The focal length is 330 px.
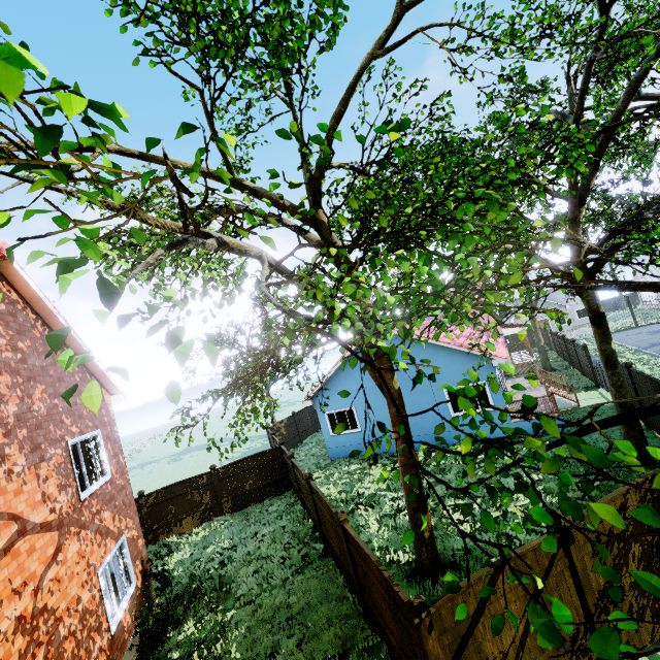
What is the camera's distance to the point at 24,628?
5.01 metres

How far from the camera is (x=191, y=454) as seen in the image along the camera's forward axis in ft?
114

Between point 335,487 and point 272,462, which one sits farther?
point 272,462

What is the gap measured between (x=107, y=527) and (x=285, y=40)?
11146mm

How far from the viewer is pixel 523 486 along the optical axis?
220 cm

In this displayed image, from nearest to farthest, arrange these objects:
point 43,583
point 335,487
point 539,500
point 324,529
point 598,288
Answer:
point 539,500 → point 598,288 → point 43,583 → point 324,529 → point 335,487

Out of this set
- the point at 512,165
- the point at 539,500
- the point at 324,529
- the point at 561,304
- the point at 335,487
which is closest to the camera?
the point at 539,500

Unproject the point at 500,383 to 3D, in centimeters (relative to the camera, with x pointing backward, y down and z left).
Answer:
(-1691, 272, -874)

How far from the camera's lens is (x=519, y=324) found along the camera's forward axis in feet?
114

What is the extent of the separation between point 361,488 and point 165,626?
319 inches

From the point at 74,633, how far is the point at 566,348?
29.9 m

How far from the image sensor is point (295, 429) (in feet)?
83.6

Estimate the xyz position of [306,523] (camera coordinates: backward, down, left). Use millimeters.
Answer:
(-12508, 7329, 879)

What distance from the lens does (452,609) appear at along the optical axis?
4.68m

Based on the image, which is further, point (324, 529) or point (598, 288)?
point (324, 529)

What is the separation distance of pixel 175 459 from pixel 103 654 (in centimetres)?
3044

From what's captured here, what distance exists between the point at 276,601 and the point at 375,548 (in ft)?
10.1

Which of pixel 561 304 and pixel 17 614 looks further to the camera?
pixel 561 304

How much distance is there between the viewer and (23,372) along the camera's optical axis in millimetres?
6637

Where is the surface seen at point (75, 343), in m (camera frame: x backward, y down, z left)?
(-8.88, 0.37, 6.84)

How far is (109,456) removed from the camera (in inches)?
382

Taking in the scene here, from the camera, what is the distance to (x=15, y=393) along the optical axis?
6246mm

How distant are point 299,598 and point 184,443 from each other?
4226 cm
